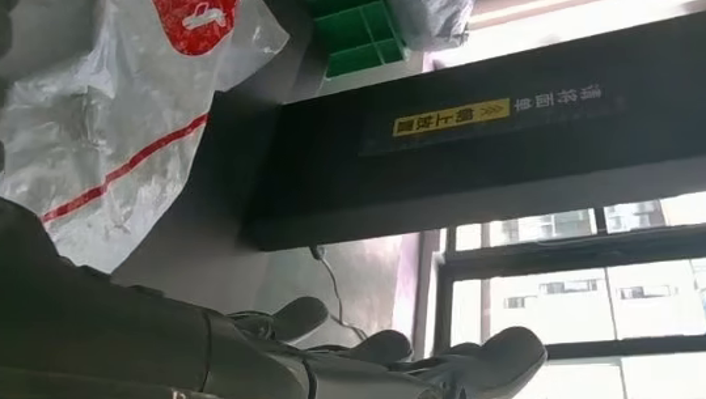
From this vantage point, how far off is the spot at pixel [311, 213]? Roughly 406 millimetres
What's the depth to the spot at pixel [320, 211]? Roughly 403 millimetres
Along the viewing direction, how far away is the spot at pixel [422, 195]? Roughly 379 millimetres
